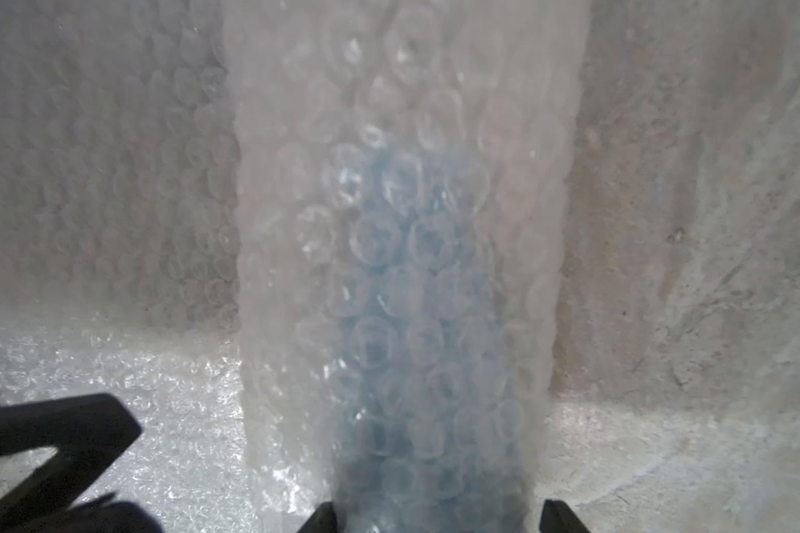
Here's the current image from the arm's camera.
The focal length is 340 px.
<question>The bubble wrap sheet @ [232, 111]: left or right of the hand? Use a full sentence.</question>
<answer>To line up with the bubble wrap sheet @ [232, 111], the gripper must shift left.</answer>
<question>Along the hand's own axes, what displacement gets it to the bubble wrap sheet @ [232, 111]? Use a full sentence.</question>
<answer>Move 2.9 inches to the left, 3.7 inches up and 2.9 inches forward.</answer>
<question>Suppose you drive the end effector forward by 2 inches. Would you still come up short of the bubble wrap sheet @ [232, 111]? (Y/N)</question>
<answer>Y</answer>
